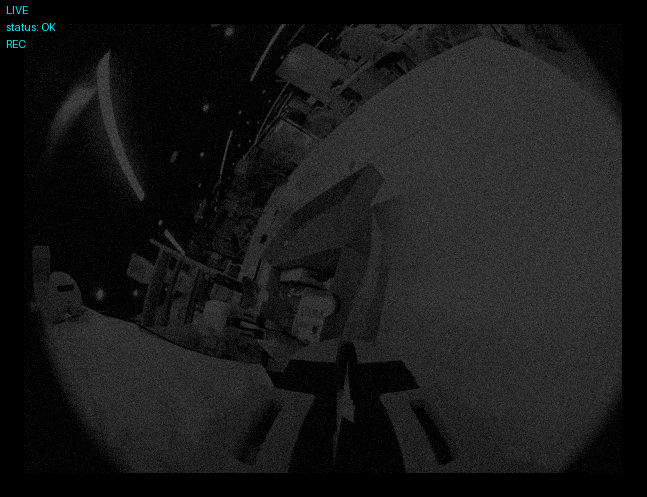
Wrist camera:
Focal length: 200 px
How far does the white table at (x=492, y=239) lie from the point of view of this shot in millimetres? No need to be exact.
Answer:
177
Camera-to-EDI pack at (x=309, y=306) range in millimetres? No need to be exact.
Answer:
311
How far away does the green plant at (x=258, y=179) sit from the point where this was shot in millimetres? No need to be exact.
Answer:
772
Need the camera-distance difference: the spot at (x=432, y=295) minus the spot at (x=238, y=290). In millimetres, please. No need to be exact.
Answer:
-819
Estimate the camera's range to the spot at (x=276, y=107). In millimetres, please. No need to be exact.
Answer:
4694
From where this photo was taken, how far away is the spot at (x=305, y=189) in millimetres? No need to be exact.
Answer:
911
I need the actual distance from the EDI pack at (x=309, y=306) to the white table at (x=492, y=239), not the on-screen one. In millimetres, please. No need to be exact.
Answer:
280
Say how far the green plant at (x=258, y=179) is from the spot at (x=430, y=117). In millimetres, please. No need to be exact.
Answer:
710
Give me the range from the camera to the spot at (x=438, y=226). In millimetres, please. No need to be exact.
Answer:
249
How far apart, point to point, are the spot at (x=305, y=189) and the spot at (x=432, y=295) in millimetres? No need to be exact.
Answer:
830
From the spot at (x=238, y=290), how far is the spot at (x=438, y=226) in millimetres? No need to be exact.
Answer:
1103
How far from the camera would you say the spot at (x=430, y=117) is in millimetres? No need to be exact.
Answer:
349
